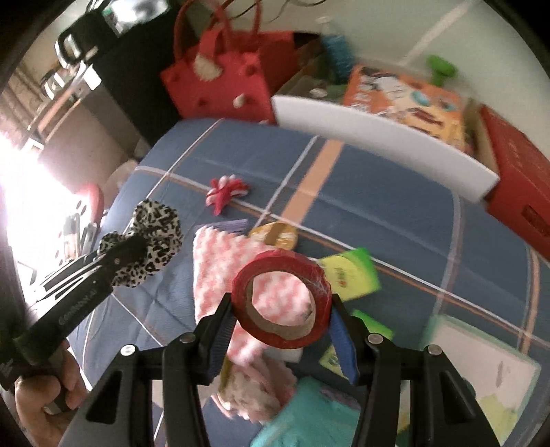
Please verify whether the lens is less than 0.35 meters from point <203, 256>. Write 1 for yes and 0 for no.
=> 1
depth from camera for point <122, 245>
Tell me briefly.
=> From the lens, point <122, 245> is about 0.142 meters away.
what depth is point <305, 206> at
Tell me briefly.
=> The estimated depth of point <305, 206> from the camera is 0.256 meters.
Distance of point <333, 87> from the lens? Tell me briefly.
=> The camera is separated from point <333, 87> by 0.327 meters.
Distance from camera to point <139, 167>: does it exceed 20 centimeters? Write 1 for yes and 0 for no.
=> 1
